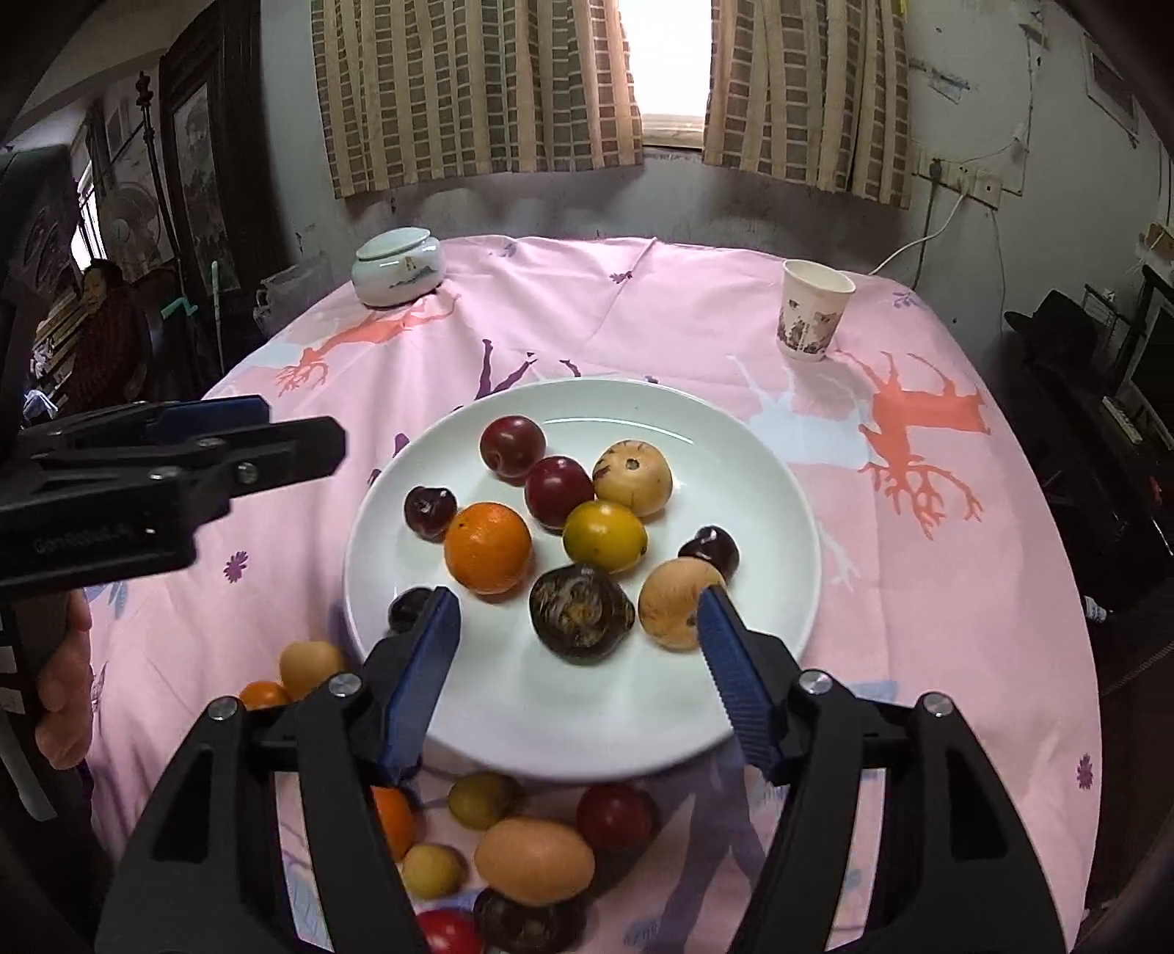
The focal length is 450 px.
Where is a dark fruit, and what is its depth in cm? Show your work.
Pixel: (511, 445)
Opposite edges: (489, 468), (534, 423)
Size in pixels = sqrt((534 - 489)^2 + (468 - 423)^2) = 64 px
Physical size: about 4.0 cm
Depth = focal length * physical size / size in pixels = 450 * 4.0 / 64 = 28.1 cm
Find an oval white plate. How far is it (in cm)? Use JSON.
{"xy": [519, 710], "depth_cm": 18.7}
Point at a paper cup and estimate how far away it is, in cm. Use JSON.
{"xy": [817, 293], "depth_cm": 32.8}
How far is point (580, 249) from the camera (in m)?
0.60
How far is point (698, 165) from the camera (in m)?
0.84
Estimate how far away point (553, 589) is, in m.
0.20
